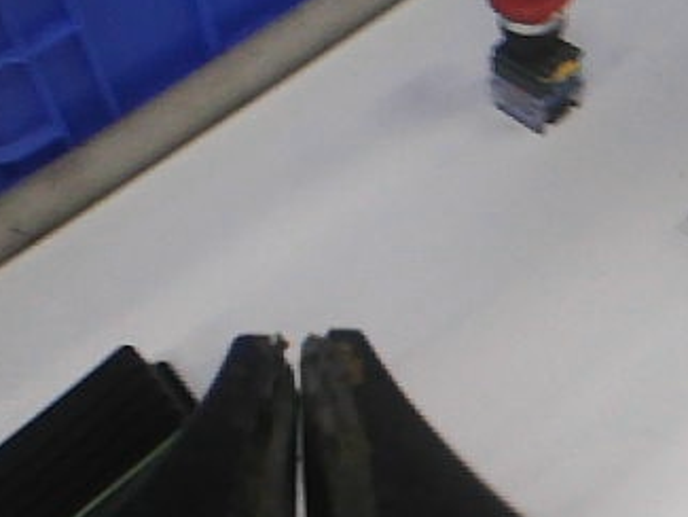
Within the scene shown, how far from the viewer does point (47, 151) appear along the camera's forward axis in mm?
524

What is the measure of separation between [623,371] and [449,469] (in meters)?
0.360

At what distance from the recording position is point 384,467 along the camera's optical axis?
0.091m

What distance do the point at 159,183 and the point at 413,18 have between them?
0.177m

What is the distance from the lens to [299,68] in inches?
22.94

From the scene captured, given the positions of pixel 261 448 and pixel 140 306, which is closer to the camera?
pixel 261 448

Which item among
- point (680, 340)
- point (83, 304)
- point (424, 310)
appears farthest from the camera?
point (83, 304)

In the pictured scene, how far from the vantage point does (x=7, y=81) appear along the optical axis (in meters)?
0.475

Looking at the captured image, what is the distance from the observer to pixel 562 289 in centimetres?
46.4

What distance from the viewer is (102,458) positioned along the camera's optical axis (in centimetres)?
41.3

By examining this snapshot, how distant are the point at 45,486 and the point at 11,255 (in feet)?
0.535

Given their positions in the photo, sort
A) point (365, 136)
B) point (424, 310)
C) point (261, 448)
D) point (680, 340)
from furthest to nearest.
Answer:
point (365, 136)
point (424, 310)
point (680, 340)
point (261, 448)

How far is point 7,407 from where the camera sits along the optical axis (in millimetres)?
475

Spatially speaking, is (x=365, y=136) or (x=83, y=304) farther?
(x=365, y=136)

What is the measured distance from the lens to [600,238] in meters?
0.477

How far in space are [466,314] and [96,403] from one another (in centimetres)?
16.3

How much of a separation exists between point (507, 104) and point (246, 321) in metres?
0.172

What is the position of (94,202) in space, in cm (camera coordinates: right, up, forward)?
(-13.3, 3.0, 54.6)

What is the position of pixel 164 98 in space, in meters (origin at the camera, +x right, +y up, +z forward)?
(-0.094, 0.083, 0.532)

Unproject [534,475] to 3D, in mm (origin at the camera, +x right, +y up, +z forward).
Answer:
(73, -83, 414)

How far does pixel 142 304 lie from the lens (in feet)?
1.636

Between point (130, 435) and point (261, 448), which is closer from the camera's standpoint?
point (261, 448)
